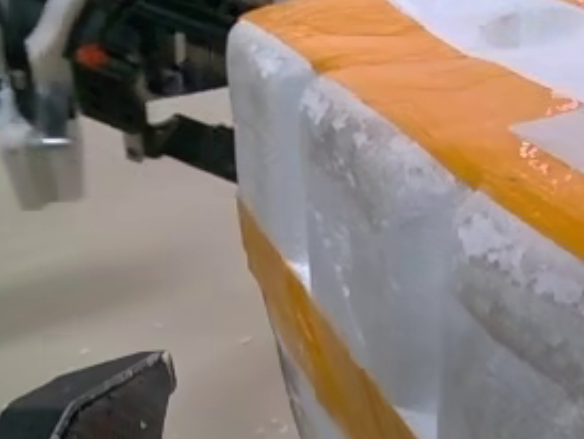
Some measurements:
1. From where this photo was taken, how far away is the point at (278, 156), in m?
Approx. 0.254 m.
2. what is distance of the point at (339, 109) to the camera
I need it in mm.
Approx. 206 mm.
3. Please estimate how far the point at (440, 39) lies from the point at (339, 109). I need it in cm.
Approx. 4.9 cm.
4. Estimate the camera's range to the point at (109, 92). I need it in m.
Approx. 0.388 m.
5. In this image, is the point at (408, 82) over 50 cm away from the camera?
No.
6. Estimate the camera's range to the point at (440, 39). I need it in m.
Approx. 0.238 m.
